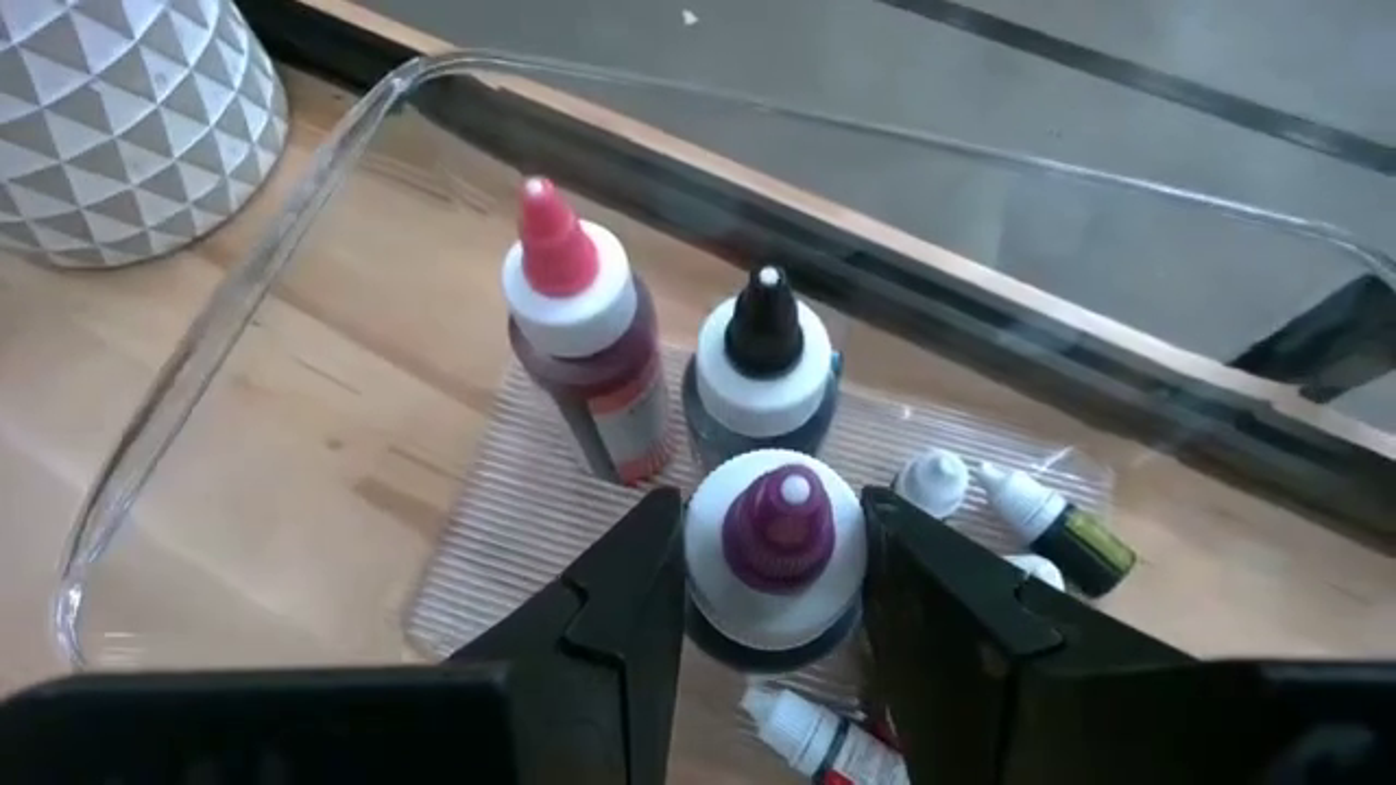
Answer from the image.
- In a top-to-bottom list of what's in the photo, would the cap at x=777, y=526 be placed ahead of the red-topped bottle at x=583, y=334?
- No.
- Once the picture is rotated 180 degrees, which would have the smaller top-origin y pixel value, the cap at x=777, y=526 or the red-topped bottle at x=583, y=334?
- The cap.
